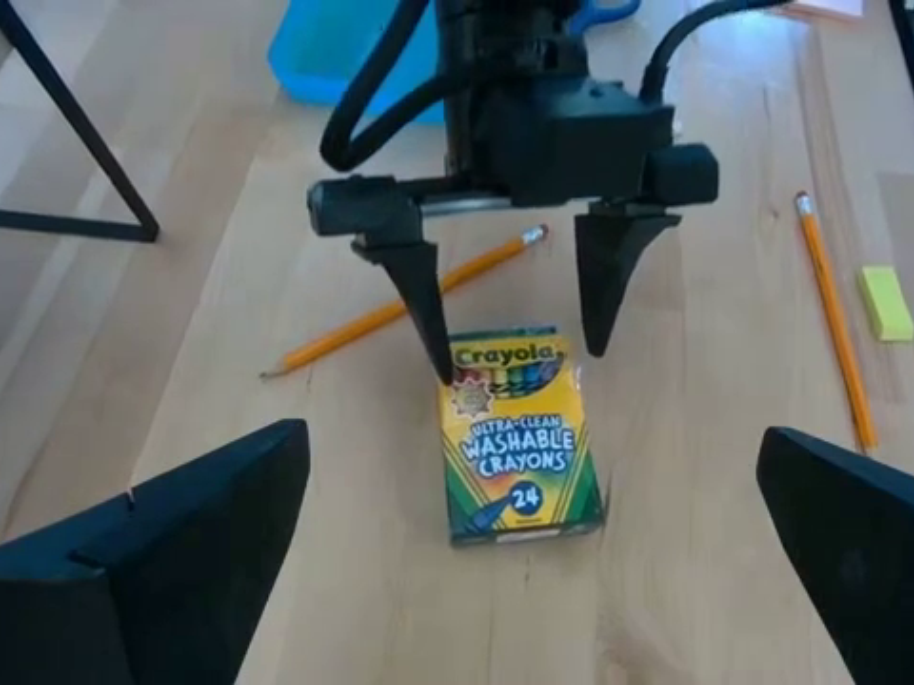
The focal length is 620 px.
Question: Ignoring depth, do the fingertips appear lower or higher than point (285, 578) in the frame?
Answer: higher

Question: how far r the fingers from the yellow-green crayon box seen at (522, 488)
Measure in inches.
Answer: 7.1 inches

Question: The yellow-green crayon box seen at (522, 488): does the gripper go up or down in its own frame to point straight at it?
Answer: down

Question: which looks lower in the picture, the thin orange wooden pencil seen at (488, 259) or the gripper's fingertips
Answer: the gripper's fingertips

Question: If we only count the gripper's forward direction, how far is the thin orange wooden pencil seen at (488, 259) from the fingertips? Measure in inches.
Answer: 10.7 inches

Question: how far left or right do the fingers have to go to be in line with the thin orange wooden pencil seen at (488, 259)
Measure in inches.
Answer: left: 0.2 inches

